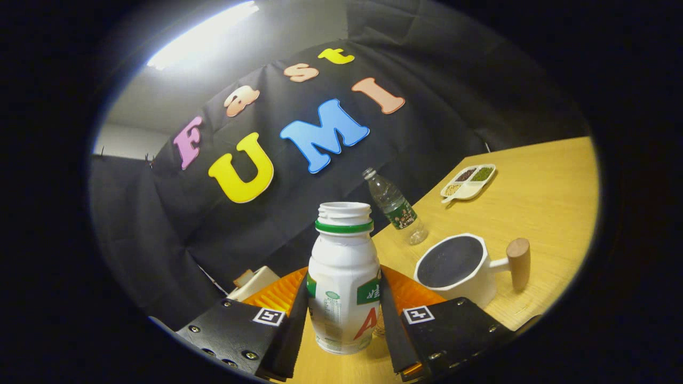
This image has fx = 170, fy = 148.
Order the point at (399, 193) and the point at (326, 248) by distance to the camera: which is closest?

the point at (326, 248)

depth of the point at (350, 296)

3.6 inches

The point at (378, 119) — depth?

30.1 inches

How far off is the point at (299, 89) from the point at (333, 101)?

8.4 inches

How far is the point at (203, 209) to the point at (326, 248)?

35.3 inches

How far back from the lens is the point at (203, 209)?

25.8 inches

